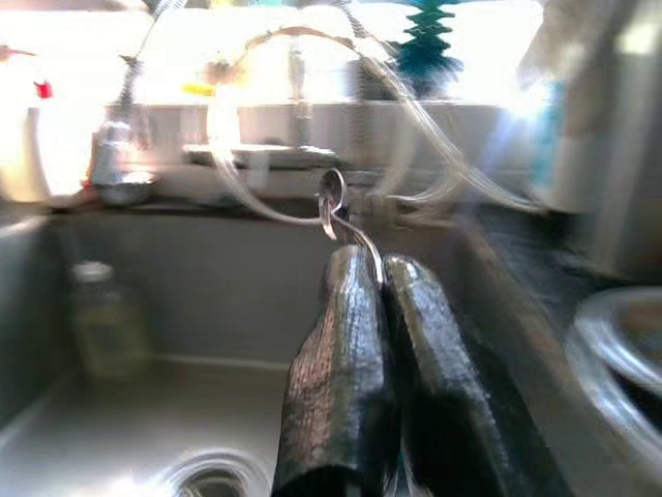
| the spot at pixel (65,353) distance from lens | 0.546 m |
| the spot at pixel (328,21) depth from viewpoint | 0.438 m |
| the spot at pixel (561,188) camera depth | 0.395 m |
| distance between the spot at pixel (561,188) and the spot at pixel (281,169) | 0.303 m |
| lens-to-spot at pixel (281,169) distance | 0.502 m |
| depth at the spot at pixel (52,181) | 0.513 m |
